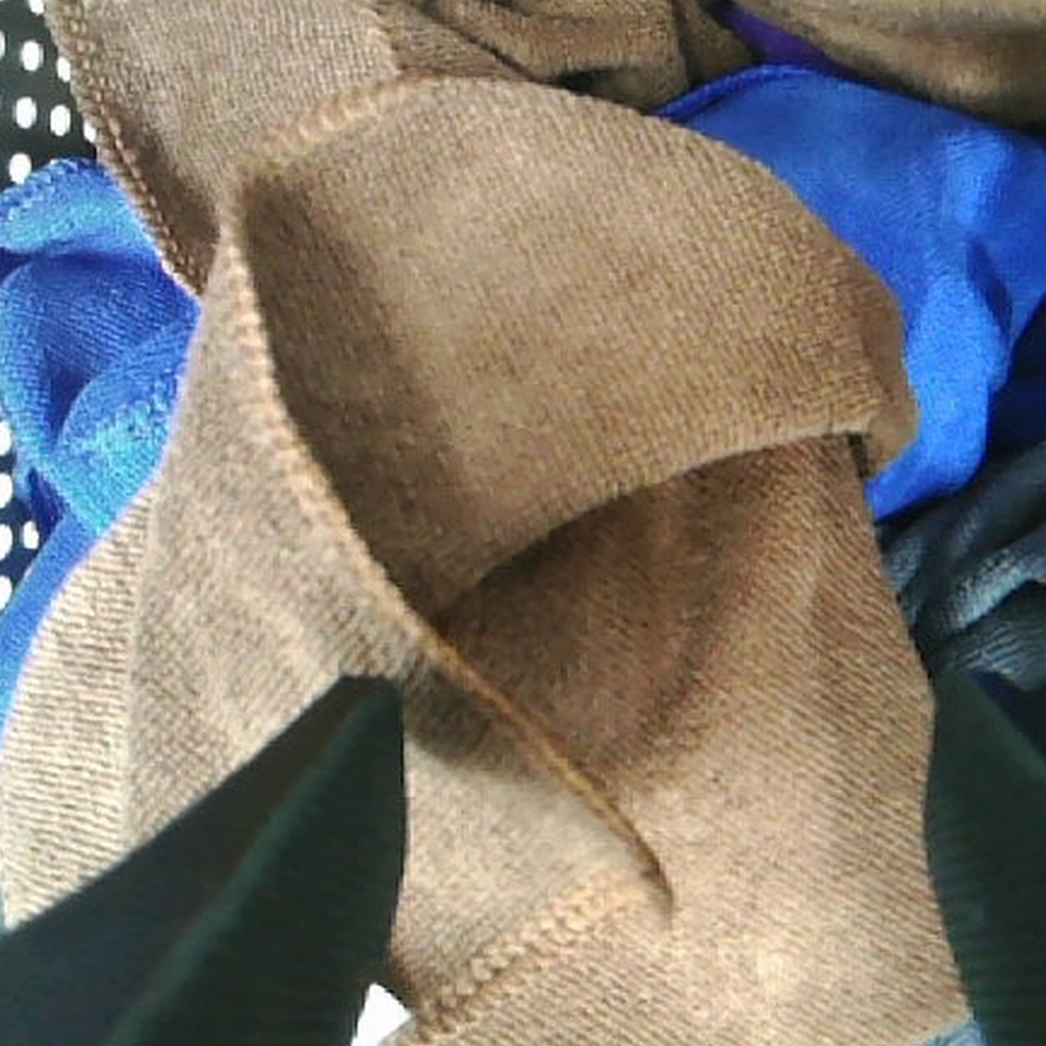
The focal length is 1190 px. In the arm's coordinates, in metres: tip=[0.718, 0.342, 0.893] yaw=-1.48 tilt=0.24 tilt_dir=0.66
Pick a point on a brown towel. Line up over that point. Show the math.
Brown towel: at (549, 527)
Spot straight below the gripper: (693, 647)
Gap right in the image ≈ -0.016 m
Gap up in the image ≈ 0.019 m
Image right, in the arm's axes = (cos(yaw), sin(yaw)) = (cos(-1.48), sin(-1.48)) = (0.091, -0.996)
Image up, in the arm's axes = (-sin(yaw), cos(yaw)) = (0.996, 0.091)
Move = gap right × image right + gap up × image up = -0.016 × (0.091, -0.996) + 0.019 × (0.996, 0.091) = (0.017, 0.018) m
Goal = tip + move = (0.718, 0.342) + (0.017, 0.018) = (0.735, 0.360) m
Length of the move = √(0.017² + 0.018²) = 0.025 m
Lined up to begin with (within 0.02 m)? 0.025 ≥ 0.02, so no
